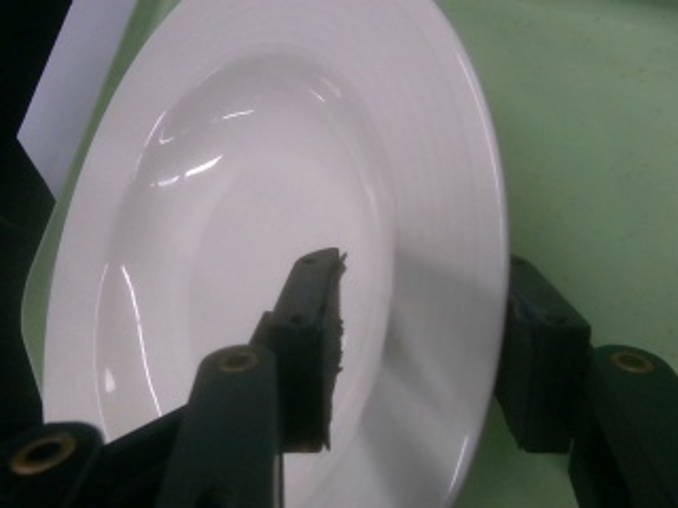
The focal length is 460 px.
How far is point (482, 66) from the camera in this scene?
0.132m

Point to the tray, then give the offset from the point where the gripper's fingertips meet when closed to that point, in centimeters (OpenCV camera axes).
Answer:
(662, 159), offset (5.6, -2.7, -1.4)

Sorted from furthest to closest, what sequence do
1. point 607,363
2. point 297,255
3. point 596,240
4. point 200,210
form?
point 200,210, point 297,255, point 596,240, point 607,363

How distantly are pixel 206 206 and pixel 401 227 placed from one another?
12.4 cm

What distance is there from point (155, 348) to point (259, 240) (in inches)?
2.36

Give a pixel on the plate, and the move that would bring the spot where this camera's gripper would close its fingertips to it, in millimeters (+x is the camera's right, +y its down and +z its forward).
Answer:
[238, 212], offset (-56, -23, 74)

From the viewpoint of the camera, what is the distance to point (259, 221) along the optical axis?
0.586 ft

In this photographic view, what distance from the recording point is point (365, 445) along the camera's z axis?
106 mm

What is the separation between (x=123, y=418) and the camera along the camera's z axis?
18.0cm

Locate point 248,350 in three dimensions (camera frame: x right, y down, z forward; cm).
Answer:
(-1.4, 1.5, 7.4)

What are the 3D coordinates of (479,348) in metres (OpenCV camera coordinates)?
(0.024, 0.016, 0.076)

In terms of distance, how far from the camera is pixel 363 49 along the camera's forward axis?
0.100 m

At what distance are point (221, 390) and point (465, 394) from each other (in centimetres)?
3.9

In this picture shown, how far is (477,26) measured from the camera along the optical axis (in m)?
0.135

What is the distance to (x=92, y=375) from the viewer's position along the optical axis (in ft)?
0.610

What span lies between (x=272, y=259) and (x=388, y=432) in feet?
0.285

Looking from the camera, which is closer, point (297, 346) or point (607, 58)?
point (297, 346)

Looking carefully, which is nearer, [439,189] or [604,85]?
[439,189]

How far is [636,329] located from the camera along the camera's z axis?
9.6 centimetres
